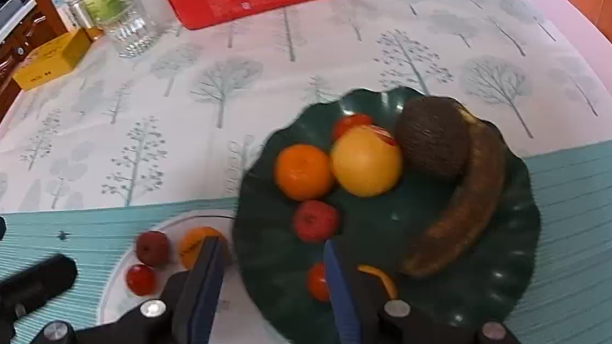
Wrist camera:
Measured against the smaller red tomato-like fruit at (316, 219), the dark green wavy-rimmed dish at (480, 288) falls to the right in the image.
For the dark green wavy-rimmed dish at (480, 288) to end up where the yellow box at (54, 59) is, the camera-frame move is 23 in left, 11 in up and 14 in forward.
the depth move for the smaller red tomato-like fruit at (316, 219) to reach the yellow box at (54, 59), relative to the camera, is farther
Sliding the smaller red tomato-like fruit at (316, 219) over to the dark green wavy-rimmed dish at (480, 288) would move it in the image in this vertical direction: down.
